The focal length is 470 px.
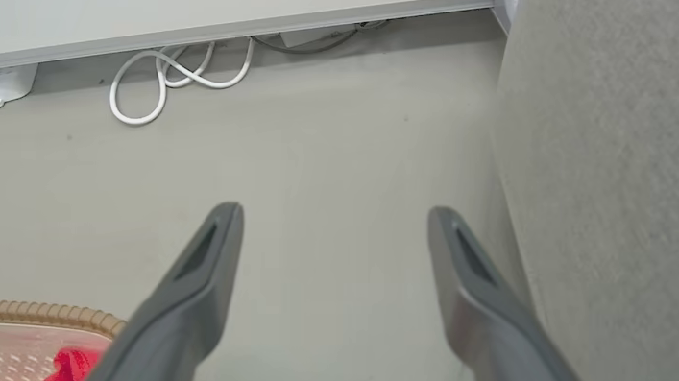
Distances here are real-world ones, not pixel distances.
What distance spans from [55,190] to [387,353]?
0.433 metres

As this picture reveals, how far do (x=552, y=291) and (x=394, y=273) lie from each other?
0.693 ft

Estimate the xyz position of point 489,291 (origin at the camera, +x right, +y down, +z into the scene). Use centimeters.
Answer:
(2.5, 1.7, 8.0)

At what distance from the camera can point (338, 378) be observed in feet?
1.236

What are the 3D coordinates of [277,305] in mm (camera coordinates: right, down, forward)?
(-57, 104, 424)

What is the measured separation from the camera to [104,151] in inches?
23.07

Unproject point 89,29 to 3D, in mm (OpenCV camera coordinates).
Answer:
(-318, -205, 593)

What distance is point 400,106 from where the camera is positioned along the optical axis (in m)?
0.581

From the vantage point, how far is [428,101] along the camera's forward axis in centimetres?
58.0

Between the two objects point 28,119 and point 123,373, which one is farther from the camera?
point 28,119

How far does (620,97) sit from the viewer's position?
0.167 meters

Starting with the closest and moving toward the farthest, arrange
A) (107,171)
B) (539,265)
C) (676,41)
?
1. (676,41)
2. (539,265)
3. (107,171)

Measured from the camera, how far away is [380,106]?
585 mm

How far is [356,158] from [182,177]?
20.1 centimetres

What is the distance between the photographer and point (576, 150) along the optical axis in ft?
0.660

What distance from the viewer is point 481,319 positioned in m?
0.075

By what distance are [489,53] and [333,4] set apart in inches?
8.62

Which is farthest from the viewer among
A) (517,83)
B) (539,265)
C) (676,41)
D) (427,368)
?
(427,368)

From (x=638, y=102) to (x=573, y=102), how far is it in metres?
0.047

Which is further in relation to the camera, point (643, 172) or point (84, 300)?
point (84, 300)

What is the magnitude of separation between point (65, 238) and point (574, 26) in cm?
51.2

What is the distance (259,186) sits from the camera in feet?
1.709
